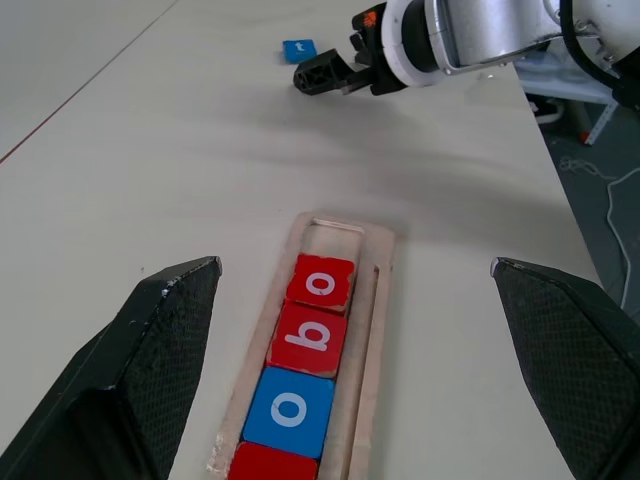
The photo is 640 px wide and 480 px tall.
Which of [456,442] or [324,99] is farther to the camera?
[324,99]

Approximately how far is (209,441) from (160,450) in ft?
0.315

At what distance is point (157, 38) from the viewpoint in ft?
1.207

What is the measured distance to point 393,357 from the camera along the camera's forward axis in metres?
0.182

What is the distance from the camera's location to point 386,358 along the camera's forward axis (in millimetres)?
181

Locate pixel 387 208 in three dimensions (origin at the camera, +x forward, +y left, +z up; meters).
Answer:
(0.245, -0.042, 0.021)

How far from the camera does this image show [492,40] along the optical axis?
0.218 meters

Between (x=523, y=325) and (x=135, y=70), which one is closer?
(x=523, y=325)

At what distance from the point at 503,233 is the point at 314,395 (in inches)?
6.06

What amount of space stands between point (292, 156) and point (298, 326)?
0.445 ft

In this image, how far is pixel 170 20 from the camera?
1.294 feet

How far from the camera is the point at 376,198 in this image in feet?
0.823

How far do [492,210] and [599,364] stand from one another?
20.2 centimetres

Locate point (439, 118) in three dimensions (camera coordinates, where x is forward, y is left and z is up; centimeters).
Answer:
(31.7, -9.6, 9.9)

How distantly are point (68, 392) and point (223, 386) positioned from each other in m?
0.119

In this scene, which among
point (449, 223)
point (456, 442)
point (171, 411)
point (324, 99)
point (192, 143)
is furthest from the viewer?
point (324, 99)

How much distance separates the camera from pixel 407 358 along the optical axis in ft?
0.597

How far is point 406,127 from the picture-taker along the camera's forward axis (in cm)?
30.5

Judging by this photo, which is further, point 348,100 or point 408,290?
point 348,100

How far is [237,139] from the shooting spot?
11.04 inches

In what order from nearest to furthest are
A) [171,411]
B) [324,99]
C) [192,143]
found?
1. [171,411]
2. [192,143]
3. [324,99]

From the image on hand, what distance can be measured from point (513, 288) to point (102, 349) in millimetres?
85

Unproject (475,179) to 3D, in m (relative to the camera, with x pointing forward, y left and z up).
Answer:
(0.270, -0.106, 0.043)
